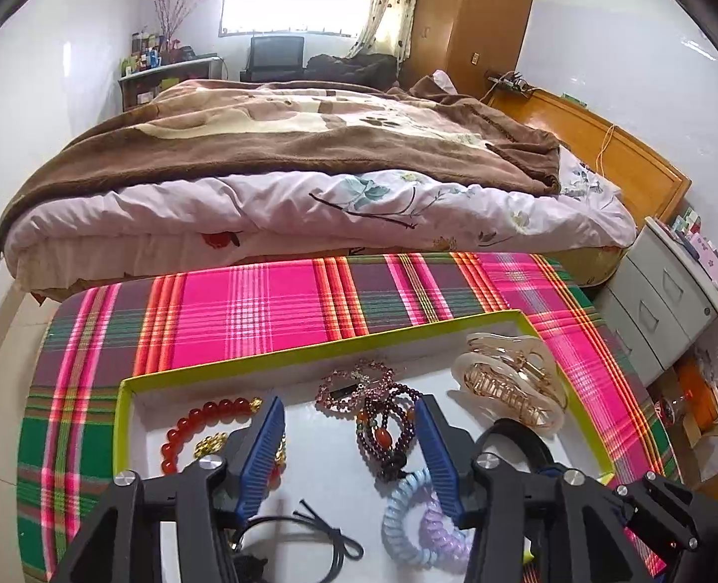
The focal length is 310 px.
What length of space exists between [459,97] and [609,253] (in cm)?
126.6

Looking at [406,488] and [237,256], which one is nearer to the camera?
[406,488]

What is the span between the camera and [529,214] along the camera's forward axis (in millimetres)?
638

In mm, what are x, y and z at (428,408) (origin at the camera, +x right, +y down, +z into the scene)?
(25, 42, 103)

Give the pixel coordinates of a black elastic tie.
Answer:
(305, 536)

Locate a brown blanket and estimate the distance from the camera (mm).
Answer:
[305, 138], 639 mm

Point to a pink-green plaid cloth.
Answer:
(275,307)

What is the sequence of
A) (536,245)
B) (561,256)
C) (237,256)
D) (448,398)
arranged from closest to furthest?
(448,398)
(237,256)
(536,245)
(561,256)

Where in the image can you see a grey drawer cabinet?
[664, 297]

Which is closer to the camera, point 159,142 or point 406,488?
point 406,488

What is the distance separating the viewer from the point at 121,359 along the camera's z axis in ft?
0.546

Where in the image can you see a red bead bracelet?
[196, 422]

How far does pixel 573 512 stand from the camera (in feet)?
0.152

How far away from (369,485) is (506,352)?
0.115 meters

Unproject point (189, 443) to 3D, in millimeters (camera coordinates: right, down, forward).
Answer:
(-96, 84, 139)

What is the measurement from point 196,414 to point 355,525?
10.7 cm

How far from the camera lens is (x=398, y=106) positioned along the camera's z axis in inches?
51.04

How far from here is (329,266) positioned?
0.266 metres

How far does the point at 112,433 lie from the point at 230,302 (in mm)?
132

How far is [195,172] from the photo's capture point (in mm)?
461

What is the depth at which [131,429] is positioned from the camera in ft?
0.395

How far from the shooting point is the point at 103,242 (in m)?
0.395
